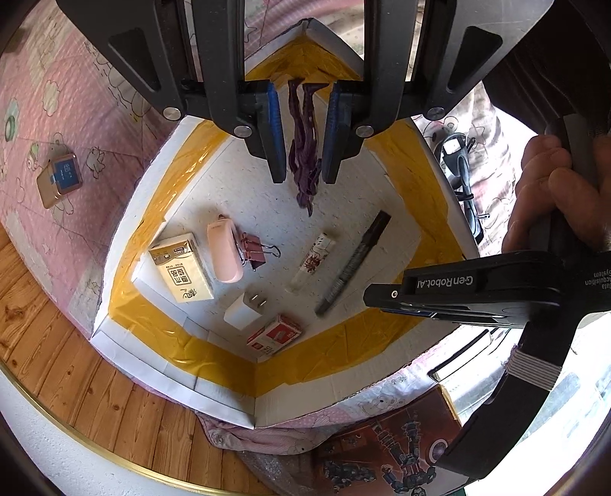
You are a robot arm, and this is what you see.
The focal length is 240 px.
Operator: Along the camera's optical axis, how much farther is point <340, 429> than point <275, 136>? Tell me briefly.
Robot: by 420 millimeters
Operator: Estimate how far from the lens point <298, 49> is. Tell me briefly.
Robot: Its depth is about 87 millimeters.
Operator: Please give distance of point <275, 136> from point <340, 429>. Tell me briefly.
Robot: Looks like 731 millimeters.
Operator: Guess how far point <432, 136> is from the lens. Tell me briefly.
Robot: Roughly 201 millimeters.
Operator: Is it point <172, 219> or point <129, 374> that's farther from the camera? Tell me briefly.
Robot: The more distant is point <129, 374>.
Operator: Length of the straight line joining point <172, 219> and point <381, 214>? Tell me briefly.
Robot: Estimated: 219 millimeters.
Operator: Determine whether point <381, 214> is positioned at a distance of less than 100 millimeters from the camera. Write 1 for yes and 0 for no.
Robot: 0
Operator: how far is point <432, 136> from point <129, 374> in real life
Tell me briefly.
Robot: My estimate is 678 millimeters.
